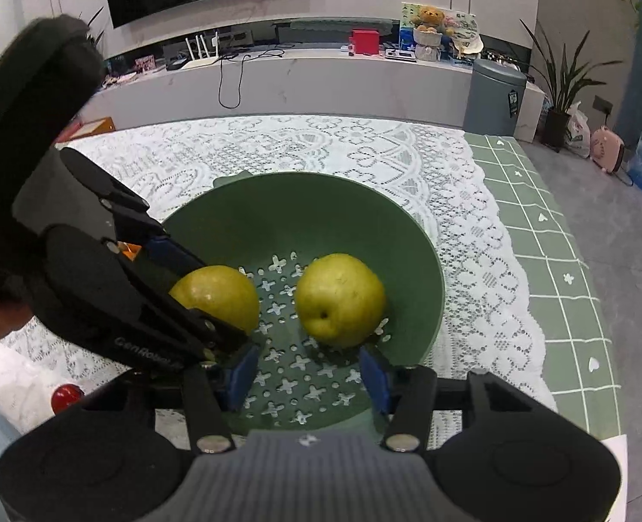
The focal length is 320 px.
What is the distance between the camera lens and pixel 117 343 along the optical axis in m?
0.094

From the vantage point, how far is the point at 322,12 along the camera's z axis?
1319 mm

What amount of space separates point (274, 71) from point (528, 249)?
1.482 metres

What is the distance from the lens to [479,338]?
0.237m

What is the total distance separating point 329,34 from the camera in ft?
4.752

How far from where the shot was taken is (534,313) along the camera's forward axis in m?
0.248

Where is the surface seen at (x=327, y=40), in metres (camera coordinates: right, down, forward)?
(0.050, -1.221, 1.481)

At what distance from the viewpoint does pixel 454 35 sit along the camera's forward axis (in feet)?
4.014

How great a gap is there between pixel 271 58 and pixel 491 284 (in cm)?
152.7

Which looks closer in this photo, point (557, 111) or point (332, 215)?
point (332, 215)

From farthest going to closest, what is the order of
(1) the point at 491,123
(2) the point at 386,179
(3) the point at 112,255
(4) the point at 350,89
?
1. (4) the point at 350,89
2. (1) the point at 491,123
3. (2) the point at 386,179
4. (3) the point at 112,255

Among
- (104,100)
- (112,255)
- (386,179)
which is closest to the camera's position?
(112,255)

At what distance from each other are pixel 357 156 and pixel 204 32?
169.1cm

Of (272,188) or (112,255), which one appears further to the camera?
(272,188)

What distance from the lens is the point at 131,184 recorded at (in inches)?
16.44

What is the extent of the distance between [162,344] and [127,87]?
203.2 cm

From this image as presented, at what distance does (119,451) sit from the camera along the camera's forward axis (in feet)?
0.146

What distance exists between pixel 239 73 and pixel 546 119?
1.628 metres

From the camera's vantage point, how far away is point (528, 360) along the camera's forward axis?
219 millimetres

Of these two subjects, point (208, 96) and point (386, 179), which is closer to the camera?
point (386, 179)

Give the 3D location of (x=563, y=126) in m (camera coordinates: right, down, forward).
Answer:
(1.315, -0.742, 1.256)

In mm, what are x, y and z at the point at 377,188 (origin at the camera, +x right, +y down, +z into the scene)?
(67, -86, 373)

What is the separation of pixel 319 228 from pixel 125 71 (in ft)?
7.632
